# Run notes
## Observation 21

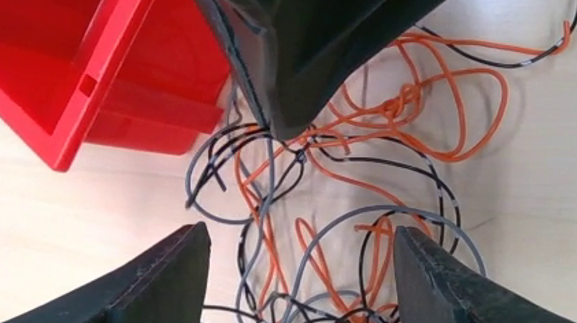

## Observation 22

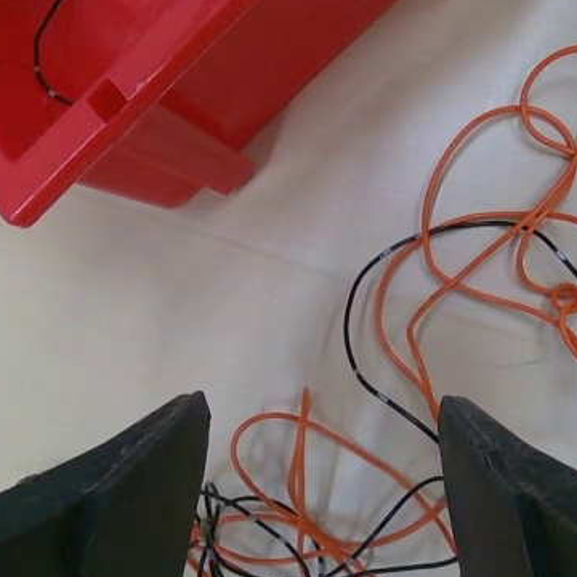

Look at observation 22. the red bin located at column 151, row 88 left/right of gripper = left
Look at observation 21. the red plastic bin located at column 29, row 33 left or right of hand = left
